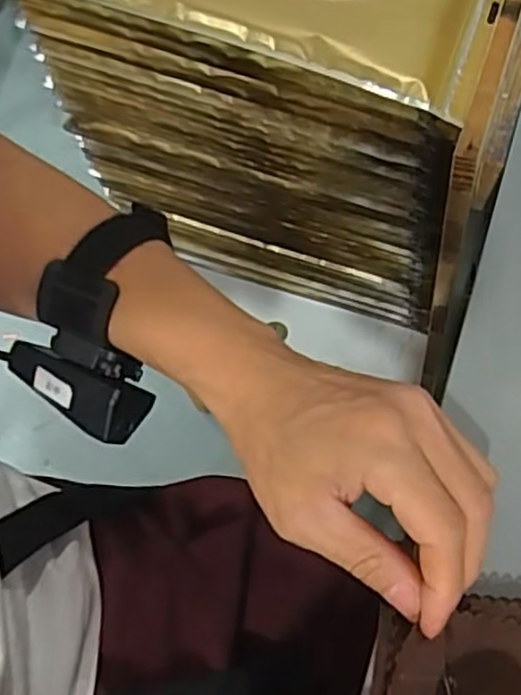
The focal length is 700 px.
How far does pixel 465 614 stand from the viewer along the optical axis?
29.1 centimetres

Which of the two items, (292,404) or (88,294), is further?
(88,294)

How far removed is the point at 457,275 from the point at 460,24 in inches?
7.54

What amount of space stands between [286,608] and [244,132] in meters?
0.376

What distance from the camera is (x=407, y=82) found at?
1.610 ft

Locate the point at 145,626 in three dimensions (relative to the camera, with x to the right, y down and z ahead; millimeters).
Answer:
(-62, 163, 427)

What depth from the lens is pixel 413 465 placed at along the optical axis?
0.858 ft

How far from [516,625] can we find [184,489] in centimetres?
29.9

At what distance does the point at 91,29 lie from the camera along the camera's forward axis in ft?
1.850

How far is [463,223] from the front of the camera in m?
0.463

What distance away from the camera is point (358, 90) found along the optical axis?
496mm

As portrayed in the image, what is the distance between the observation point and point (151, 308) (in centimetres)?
32.7

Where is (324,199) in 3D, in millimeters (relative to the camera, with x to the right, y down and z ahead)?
(63, -132, 626)

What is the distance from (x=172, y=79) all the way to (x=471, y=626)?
466 millimetres

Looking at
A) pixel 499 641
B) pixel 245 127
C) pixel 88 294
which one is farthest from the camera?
pixel 245 127

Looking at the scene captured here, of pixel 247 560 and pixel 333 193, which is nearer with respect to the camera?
pixel 247 560

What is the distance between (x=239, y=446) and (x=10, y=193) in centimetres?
15.5

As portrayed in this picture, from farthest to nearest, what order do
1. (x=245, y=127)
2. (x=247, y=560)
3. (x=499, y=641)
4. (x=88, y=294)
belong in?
(x=245, y=127) > (x=247, y=560) > (x=88, y=294) > (x=499, y=641)

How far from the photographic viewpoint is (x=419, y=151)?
1.716 feet

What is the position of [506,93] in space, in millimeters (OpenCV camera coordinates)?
(166, -170, 445)

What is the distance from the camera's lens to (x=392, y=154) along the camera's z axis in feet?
1.775

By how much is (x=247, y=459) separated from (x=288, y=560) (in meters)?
0.188
